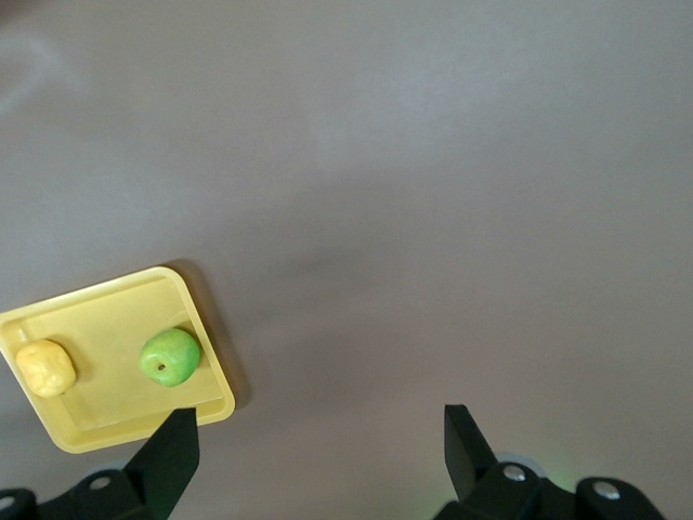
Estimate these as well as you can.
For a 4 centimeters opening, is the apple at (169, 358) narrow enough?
no

